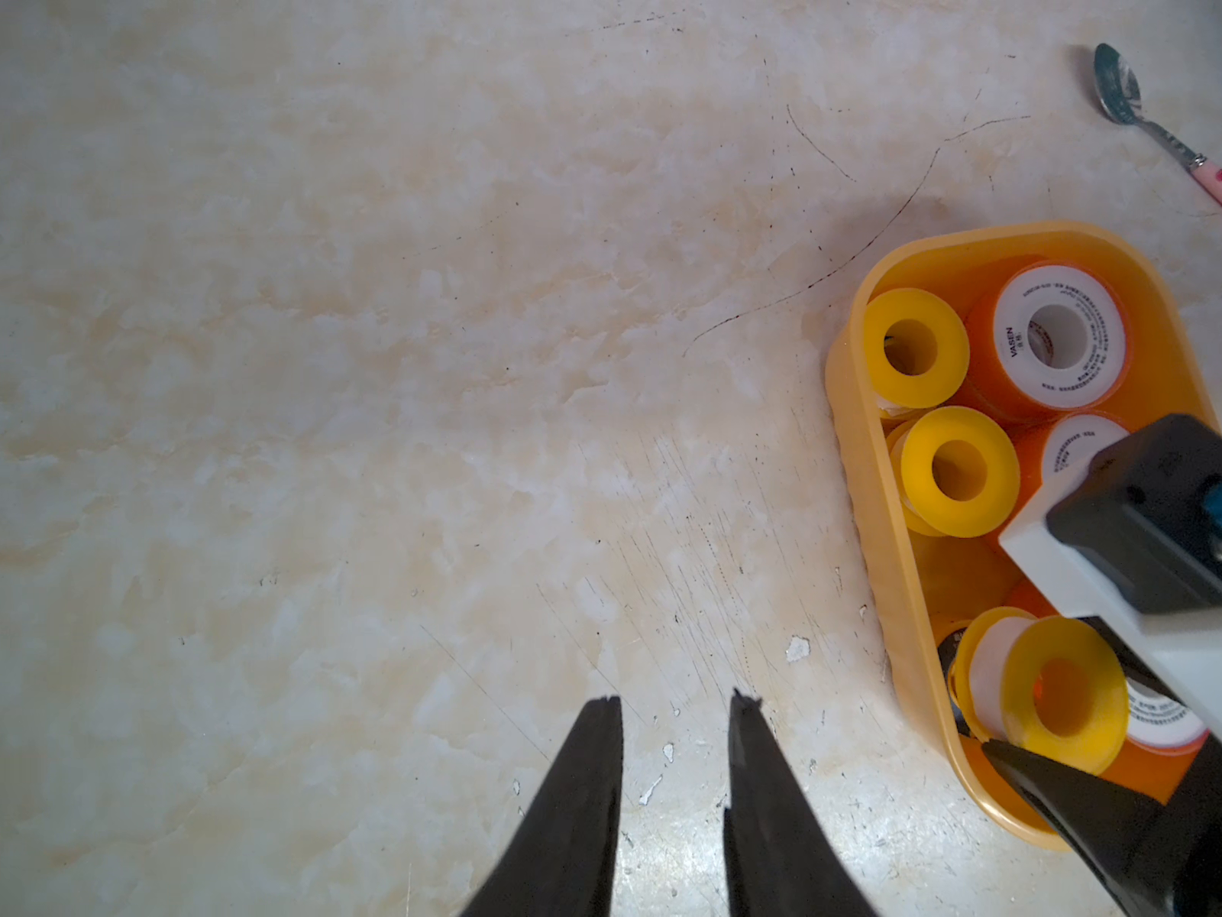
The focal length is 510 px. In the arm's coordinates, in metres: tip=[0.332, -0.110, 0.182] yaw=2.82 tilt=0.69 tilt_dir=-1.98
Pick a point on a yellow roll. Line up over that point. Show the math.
Yellow roll: at (914, 335)
Where the gripper would land: (637, 627)
Error right in the picture: about 0.138 m
Error up in the picture: about 0.134 m
Picture right, in the arm's axes = (cos(yaw), sin(yaw)) = (cos(2.82), sin(2.82)) = (-0.949, 0.316)
Picture up, in the arm's axes = (-sin(yaw), cos(yaw)) = (-0.316, -0.949)
Move = error right * picture right + error up * picture up = 0.138 * (-0.949, 0.316) + 0.134 * (-0.316, -0.949) = (-0.173, -0.084) m
New position = tip + move = (0.332, -0.110) + (-0.173, -0.084) = (0.159, -0.194) m
Distance to move = sqrt((-0.173)^2 + (-0.084)^2) = 0.192 m
Lined up before moving (within 0.02 m)? 0.192 >= 0.02, so no
